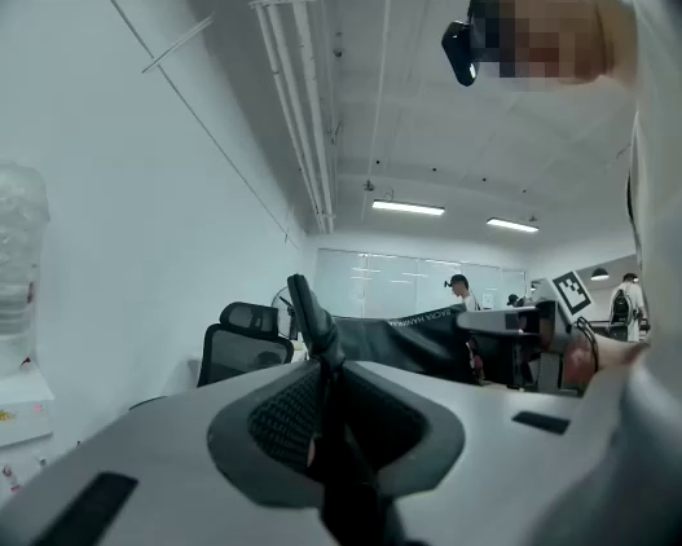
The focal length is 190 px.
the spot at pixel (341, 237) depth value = 427.1 cm
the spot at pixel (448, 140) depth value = 257.9 cm
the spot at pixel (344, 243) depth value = 425.3 cm
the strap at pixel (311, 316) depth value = 10.6 cm
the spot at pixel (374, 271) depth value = 417.3 cm
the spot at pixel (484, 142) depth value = 243.9 cm
